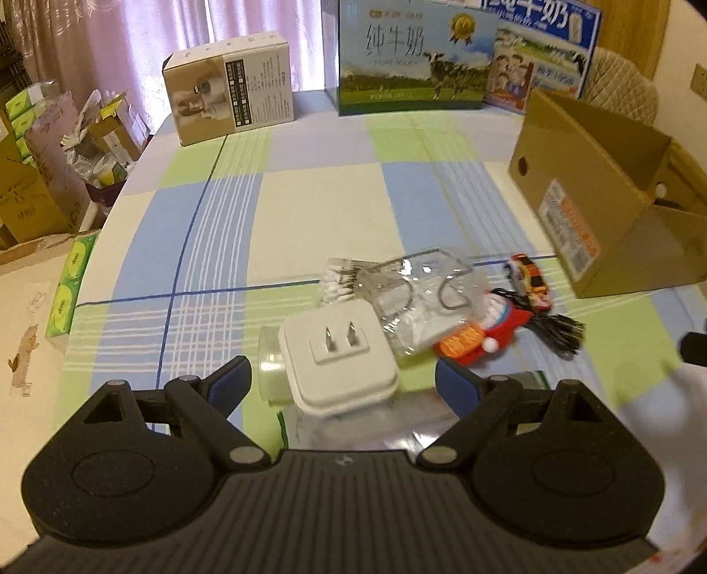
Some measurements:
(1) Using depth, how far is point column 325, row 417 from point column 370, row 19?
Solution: About 47.4 centimeters, straight-line.
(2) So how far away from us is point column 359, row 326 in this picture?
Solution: Around 18.6 centimeters.
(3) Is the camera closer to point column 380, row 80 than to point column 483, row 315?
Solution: No
